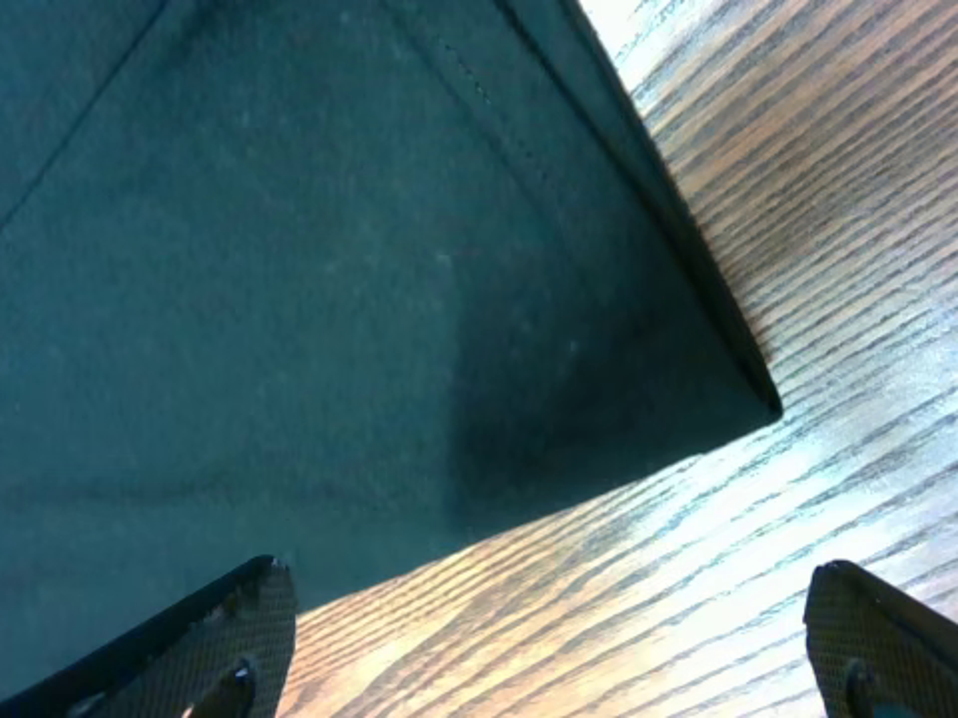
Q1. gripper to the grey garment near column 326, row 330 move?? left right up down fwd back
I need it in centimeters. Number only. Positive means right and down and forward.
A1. -5.5, -1.2, +7.4

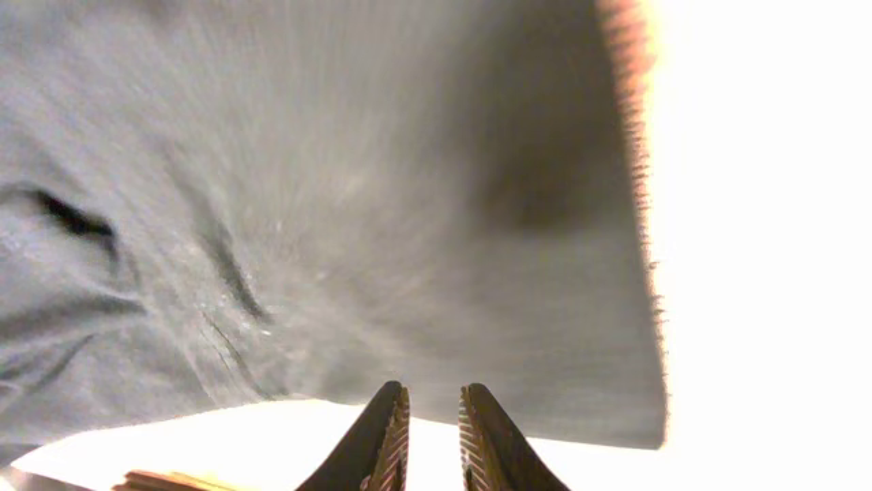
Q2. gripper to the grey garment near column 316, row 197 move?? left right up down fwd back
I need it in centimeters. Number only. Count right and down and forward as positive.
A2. -4.5, -1.7, +9.0

